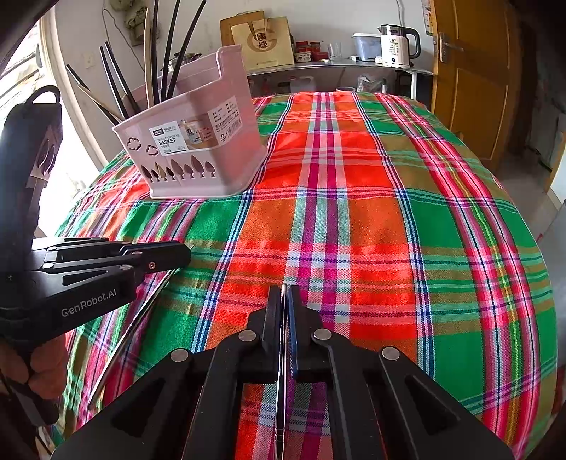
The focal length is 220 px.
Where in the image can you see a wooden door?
(474, 78)

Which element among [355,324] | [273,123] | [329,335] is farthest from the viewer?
[273,123]

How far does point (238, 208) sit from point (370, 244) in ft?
0.378

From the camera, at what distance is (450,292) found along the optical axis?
10.7 centimetres

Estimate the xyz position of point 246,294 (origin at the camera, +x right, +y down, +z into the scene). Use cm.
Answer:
(-2.3, 3.7, 13.6)

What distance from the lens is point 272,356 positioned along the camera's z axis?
71 mm

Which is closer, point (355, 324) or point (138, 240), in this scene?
point (355, 324)

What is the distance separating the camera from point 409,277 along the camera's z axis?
12.0 centimetres

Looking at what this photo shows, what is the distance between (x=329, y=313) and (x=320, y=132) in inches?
9.32

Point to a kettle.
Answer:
(398,46)

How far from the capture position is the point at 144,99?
0.180 metres

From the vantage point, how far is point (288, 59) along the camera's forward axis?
909 millimetres

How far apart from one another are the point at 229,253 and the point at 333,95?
420 millimetres

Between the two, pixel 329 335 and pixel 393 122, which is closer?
pixel 329 335

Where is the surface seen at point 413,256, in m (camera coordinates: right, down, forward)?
(0.090, 0.013, 0.128)

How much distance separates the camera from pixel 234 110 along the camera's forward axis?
172mm

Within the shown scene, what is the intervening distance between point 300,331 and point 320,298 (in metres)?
0.047

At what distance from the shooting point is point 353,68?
3.355 feet

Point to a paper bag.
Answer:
[262,42]

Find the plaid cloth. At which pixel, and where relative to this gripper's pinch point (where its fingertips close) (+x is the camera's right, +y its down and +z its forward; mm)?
(354, 212), offset (55, -56, 32)

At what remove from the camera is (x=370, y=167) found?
0.196 metres
